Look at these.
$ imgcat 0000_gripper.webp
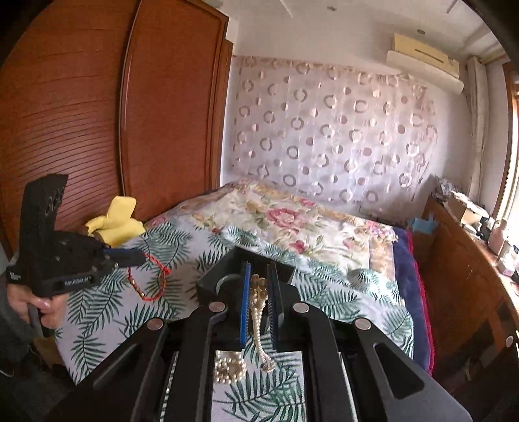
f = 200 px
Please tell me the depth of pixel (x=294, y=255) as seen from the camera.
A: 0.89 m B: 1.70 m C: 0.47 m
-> A
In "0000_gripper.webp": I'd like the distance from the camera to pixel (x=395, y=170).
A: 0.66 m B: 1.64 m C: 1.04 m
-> B
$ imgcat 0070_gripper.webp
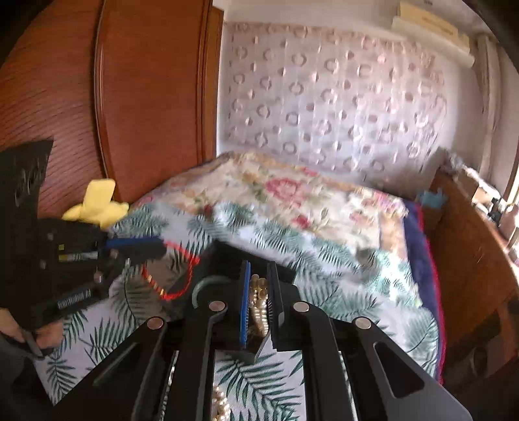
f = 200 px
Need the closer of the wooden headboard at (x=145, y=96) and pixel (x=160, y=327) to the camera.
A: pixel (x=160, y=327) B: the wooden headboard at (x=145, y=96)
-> A
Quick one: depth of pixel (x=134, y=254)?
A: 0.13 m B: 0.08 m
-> A
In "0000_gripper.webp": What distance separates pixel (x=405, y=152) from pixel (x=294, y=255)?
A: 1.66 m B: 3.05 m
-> A
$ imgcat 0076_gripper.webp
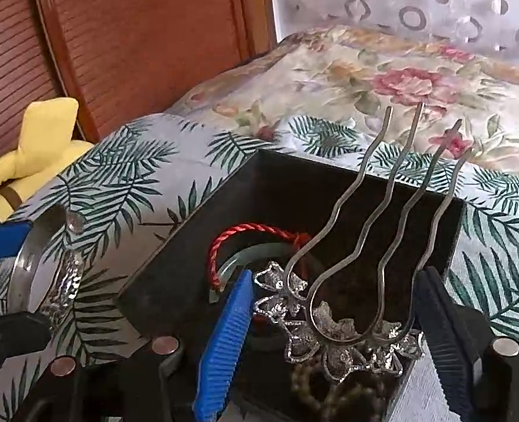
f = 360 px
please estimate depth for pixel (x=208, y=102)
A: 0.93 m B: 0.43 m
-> A
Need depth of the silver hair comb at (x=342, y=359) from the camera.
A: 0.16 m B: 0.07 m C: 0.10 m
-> C
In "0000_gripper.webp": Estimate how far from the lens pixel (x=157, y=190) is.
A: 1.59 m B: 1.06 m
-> B
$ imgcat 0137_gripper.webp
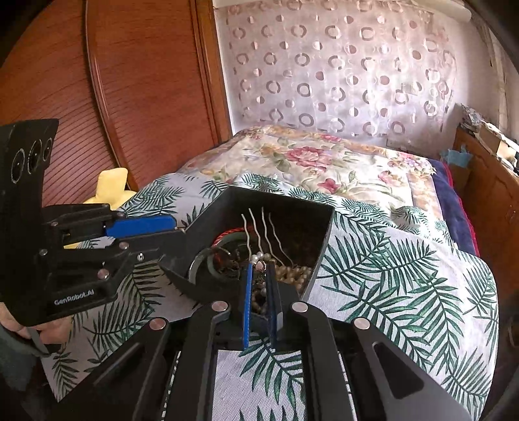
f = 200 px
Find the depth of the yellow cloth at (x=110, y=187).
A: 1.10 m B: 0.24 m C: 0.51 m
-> C
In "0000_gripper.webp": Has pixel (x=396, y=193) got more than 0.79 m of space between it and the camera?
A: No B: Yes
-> B
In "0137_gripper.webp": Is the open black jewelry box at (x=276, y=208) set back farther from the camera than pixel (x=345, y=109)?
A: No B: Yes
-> A
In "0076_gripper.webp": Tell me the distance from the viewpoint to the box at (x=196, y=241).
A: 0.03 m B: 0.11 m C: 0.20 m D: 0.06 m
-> C
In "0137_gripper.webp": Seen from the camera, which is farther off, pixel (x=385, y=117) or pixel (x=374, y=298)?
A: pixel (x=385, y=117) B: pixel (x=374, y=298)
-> A
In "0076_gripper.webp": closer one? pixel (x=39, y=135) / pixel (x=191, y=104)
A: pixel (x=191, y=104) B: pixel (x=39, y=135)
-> B
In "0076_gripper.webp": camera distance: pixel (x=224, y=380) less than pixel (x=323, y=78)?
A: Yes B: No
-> A
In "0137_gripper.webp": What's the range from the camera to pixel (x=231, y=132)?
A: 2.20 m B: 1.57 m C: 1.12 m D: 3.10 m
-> A
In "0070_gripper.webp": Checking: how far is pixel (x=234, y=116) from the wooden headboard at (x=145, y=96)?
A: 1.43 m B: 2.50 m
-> A
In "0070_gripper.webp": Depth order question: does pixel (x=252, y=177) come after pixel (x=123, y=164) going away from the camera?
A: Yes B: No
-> A
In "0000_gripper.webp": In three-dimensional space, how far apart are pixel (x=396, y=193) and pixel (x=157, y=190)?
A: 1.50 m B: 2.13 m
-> B
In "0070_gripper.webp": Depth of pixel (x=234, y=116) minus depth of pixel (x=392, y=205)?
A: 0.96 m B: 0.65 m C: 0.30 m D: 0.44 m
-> A
